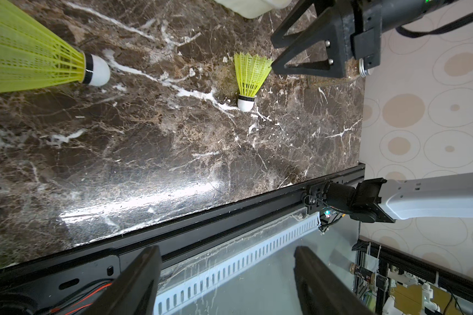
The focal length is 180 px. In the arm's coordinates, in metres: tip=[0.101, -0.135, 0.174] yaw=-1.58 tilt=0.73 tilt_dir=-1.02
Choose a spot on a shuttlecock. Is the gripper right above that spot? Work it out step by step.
Shuttlecock: pixel (33, 60)
Where the gripper would land: (144, 181)
Offset right in the image ≈ -0.081 m
Offset up in the image ≈ 0.107 m
Image right, in the arm's axes = (cos(yaw), sin(yaw)) = (cos(-1.58), sin(-1.58)) = (-0.009, -1.000)
Image up, in the arm's axes = (-sin(yaw), cos(yaw)) = (1.000, -0.009)
Move = offset right × image right + offset up × image up = -0.081 × (-0.009, -1.000) + 0.107 × (1.000, -0.009) = (0.108, 0.080) m
Target = tip + move = (0.101, -0.135) + (0.108, 0.080) = (0.209, -0.055) m
Length of the move = √(0.108² + 0.080²) = 0.134 m
Lined up (within 0.02 m)? 0.134 ≥ 0.02, so no
